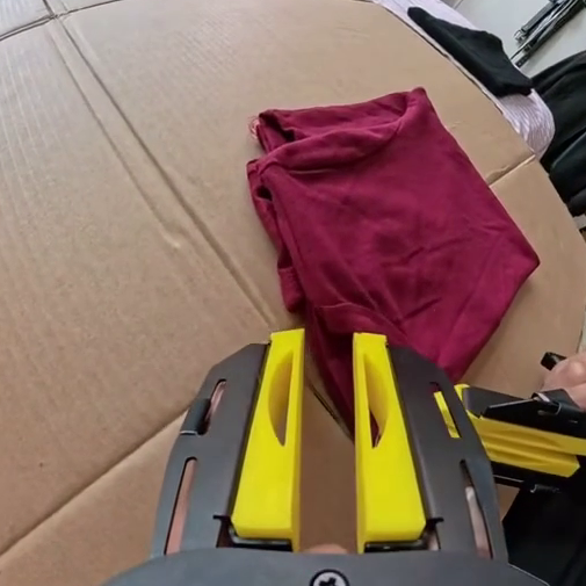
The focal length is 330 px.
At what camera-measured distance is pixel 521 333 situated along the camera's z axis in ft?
1.09

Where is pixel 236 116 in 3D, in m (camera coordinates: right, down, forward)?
(-0.058, -0.176, 0.303)

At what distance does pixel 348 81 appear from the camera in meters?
0.41

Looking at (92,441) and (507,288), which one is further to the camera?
(507,288)

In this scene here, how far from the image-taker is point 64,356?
6.94 inches

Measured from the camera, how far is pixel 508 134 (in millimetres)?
576

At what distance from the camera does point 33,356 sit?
0.556 ft

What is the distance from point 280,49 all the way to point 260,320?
0.39m

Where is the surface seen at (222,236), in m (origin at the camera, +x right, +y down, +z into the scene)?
(-0.053, -0.043, 0.244)

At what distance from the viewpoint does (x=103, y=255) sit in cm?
21.0

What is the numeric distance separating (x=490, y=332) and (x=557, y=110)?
1869 mm

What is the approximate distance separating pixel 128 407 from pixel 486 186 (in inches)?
17.96

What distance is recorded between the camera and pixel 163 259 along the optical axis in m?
0.22

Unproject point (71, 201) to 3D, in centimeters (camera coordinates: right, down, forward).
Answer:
(-16.9, -7.4, 21.7)

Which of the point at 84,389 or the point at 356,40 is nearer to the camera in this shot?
the point at 84,389

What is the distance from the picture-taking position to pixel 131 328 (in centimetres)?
19.8

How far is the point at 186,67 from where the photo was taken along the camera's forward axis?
31.6 centimetres

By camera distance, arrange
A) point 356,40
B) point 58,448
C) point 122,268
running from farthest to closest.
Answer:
1. point 356,40
2. point 122,268
3. point 58,448

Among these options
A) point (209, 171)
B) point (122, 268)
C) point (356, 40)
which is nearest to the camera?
point (122, 268)

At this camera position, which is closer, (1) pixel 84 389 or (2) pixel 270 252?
(1) pixel 84 389

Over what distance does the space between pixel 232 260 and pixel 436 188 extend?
0.734 feet

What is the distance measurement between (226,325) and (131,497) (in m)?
0.12

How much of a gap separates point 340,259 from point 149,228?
0.14 metres
